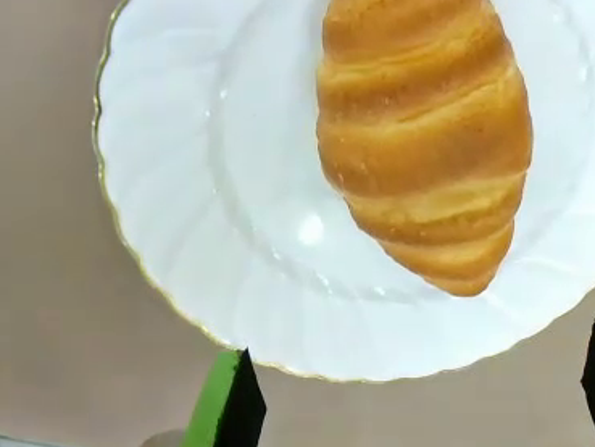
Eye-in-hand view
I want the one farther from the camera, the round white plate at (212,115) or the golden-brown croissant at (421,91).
round white plate
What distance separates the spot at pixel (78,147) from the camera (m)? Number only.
0.206
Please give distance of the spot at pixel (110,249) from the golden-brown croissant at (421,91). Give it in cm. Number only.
14.0
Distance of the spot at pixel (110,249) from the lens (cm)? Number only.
23.0
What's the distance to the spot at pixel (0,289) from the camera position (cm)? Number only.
23.8
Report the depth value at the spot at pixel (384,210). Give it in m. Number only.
0.181
